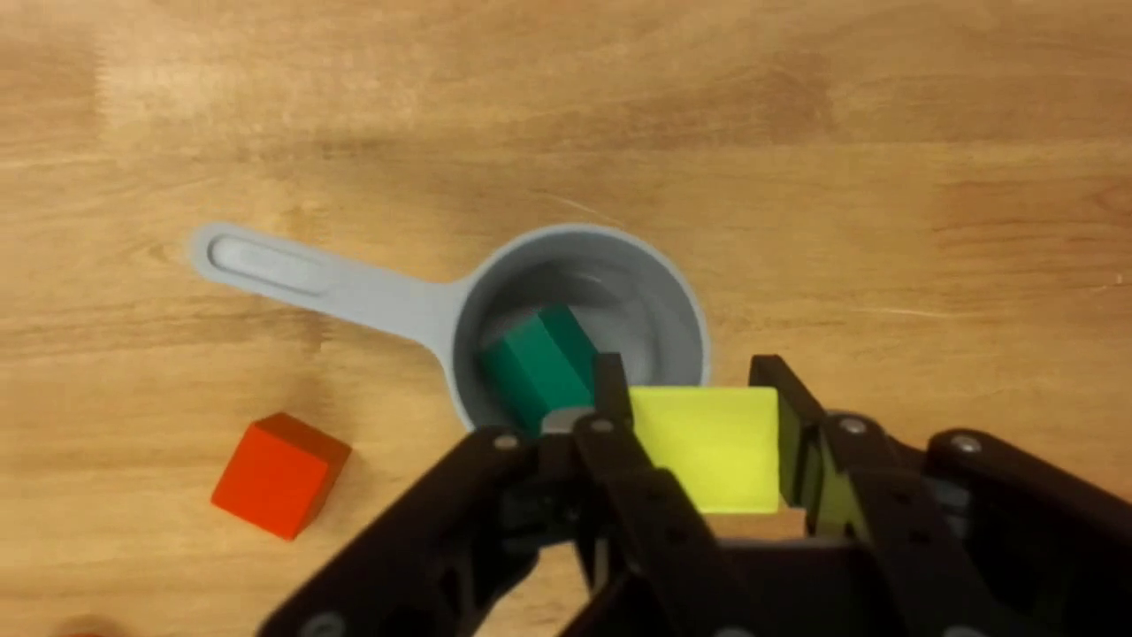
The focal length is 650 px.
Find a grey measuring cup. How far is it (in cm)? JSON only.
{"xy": [575, 232], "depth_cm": 20.9}
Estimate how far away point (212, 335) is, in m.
0.258
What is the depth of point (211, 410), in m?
0.258
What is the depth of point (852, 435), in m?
0.124
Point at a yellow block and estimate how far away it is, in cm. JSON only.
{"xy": [707, 452], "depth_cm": 14.6}
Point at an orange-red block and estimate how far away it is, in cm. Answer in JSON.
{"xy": [271, 478], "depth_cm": 23.1}
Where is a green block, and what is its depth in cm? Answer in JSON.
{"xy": [539, 368], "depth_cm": 22.6}
